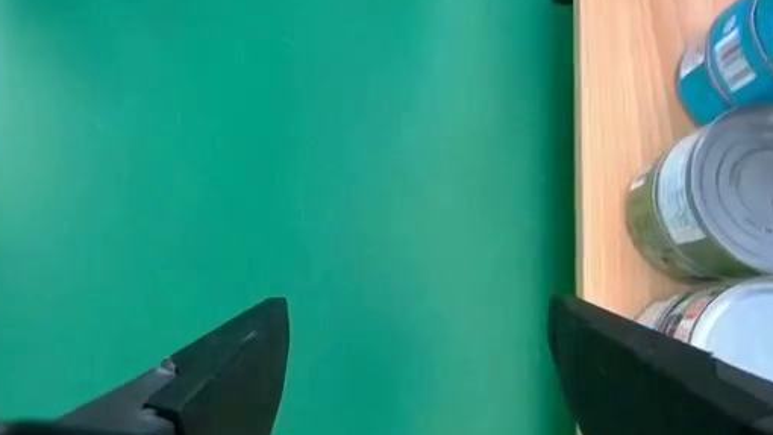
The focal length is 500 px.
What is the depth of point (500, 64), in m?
0.368
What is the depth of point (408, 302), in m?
0.334
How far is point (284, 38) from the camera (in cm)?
37.5
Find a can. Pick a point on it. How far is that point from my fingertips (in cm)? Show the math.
Where the fingertips would meet: pixel (413, 322), depth ≈ 10.9 cm
Can: pixel (738, 200), depth ≈ 23.4 cm
Forward = object depth − fingertip depth = 23.4 − 10.9 = 12.5 cm
Right of the fingertips ≈ 16.7 cm
Down from the fingertips ≈ -3.6 cm
Straight-line distance = √(forward² + right² + down²) = √(12.5² + 16.7² + (-3.6)²) = 21.2 cm
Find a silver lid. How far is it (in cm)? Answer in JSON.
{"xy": [772, 328], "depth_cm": 22.4}
